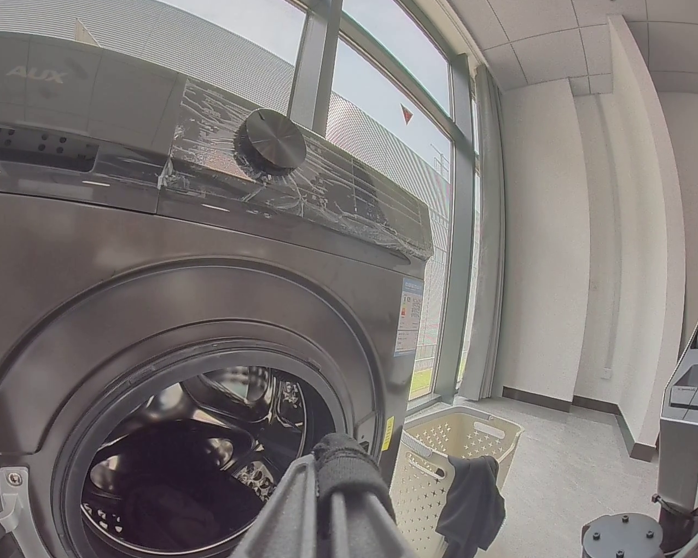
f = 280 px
Of the two, the spot at [374, 431] and the spot at [66, 309], which is closest to the camera? Answer in a sentence. Answer: Pretty sure it's the spot at [66, 309].
Give the depth of the spot at [99, 383] relative to the camera. Tell me briefly. Answer: 14.0 cm, roughly.
How far does the camera sit from the spot at [188, 501]? Tell me briefly. Answer: Looks like 33.9 cm.
What distance separates the spot at [188, 501] from the spot at [528, 437]? Tell me briefly. Answer: approx 178.8 cm
closer to camera: the spot at [193, 232] or the spot at [537, 489]? Answer in a sentence. Answer: The spot at [193, 232] is in front.
what's the real distance the spot at [374, 431] to the spot at [99, 383]
Tell me briefly. Answer: About 34.2 cm apart.
Tell me how far into the scene the spot at [528, 437] sits, measured from the camera. Tell me briefly. Answer: About 138.5 cm from the camera.
need distance the spot at [537, 489] to the spot at [193, 232]
Answer in a sentence. Answer: I'd say 142.7 cm.
